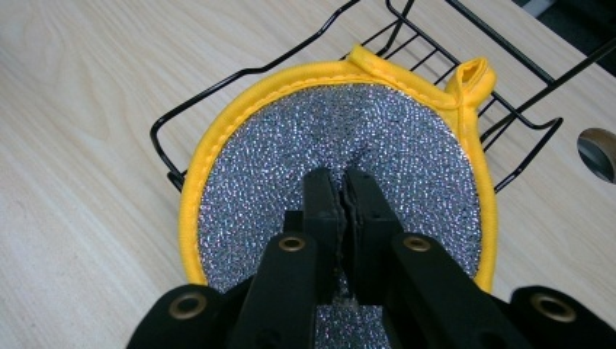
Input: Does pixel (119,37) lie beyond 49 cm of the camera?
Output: No
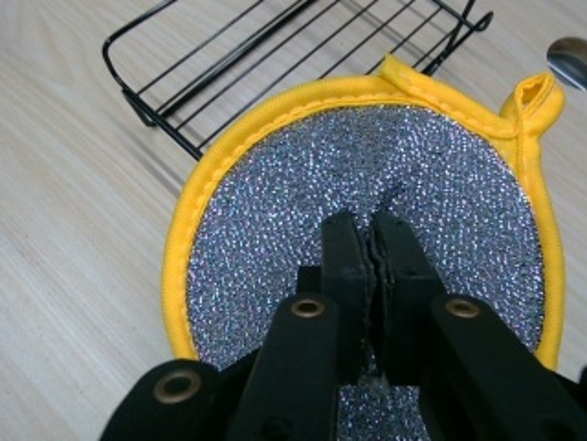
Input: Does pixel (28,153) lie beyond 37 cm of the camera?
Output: No
